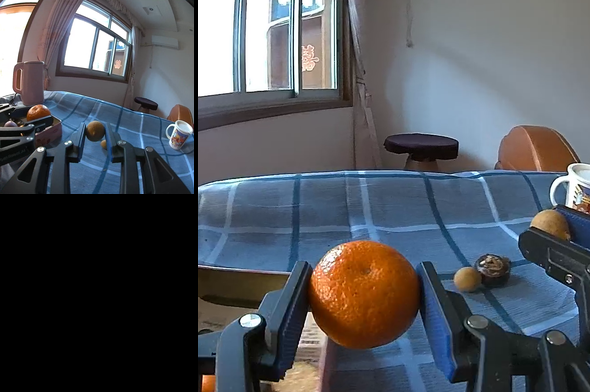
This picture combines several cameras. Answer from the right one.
Of the dark wrinkled fruit @ 493,268 and the orange mandarin @ 363,292, the one nearer the lens is the orange mandarin.
The real-world width of the orange mandarin @ 363,292 is close to 44 millimetres.
The distance from the camera to the metal tin @ 225,275 is 226 millimetres.
